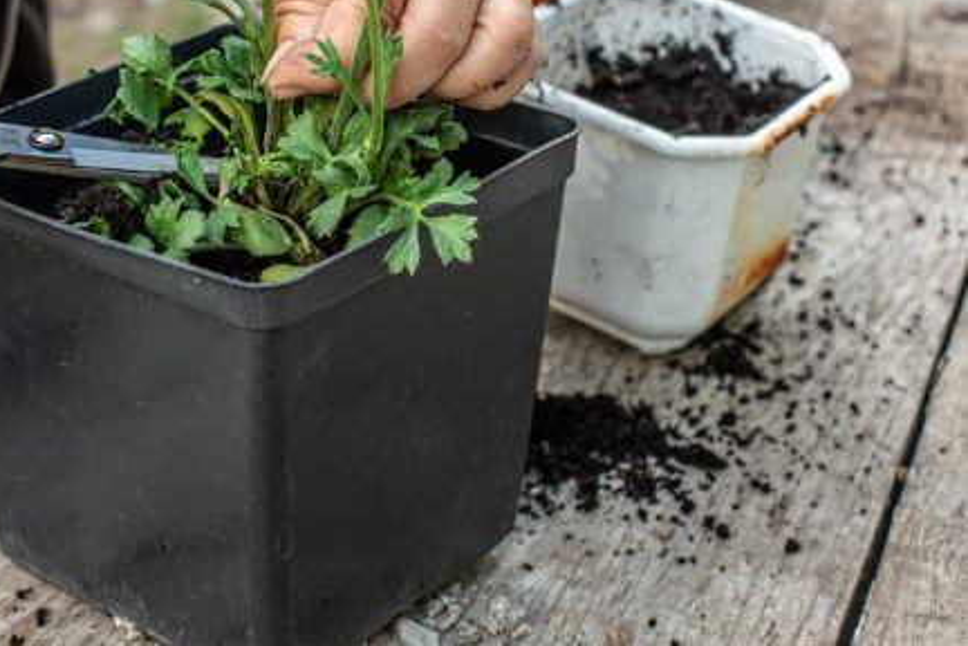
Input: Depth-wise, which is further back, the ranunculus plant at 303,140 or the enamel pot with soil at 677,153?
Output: enamel pot with soil
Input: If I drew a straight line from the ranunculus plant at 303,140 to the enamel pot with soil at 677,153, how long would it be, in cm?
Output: 20.5
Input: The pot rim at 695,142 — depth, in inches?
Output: 34.1
